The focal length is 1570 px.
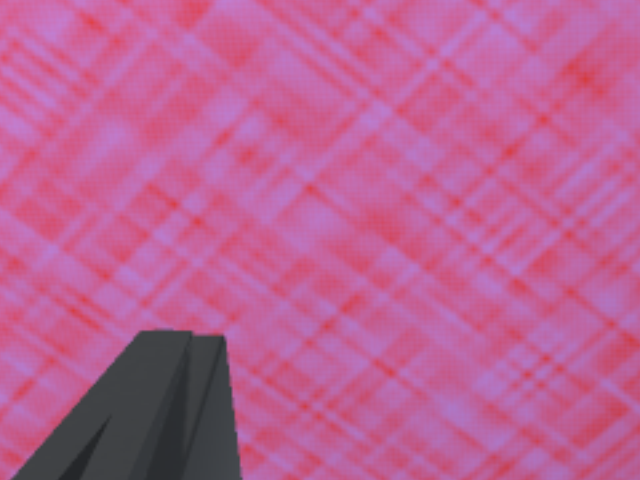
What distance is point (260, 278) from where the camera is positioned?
446 mm

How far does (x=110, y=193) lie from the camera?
1.434 ft

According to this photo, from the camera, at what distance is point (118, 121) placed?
425 millimetres

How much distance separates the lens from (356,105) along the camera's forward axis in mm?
414

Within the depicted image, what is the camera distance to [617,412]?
0.455 metres
